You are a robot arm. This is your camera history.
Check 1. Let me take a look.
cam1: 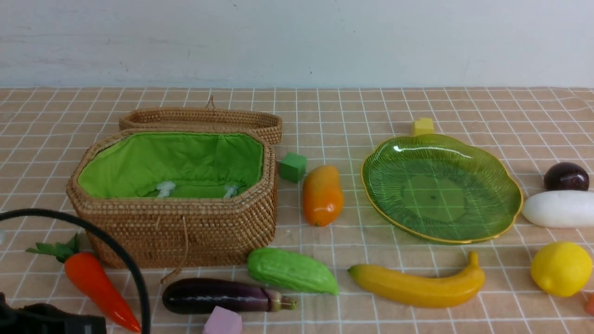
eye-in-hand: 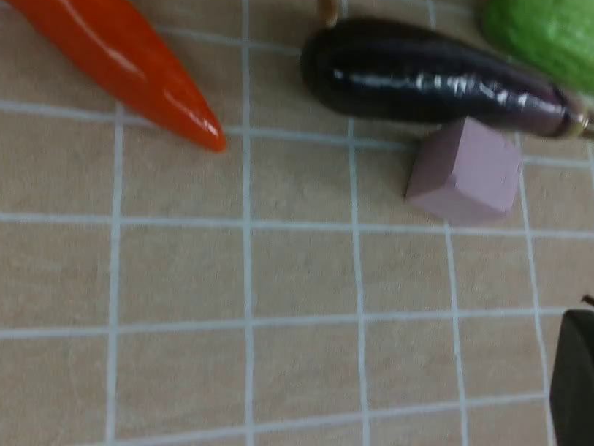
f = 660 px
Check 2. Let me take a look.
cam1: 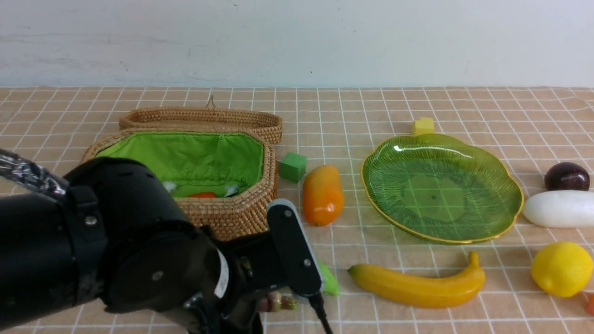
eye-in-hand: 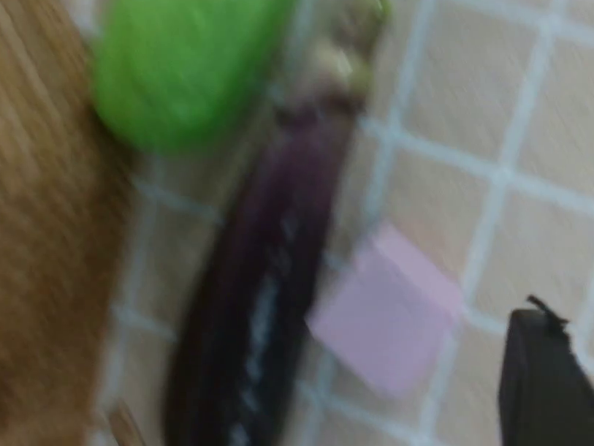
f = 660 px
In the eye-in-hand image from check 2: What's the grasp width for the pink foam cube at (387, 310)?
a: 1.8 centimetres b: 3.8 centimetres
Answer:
b
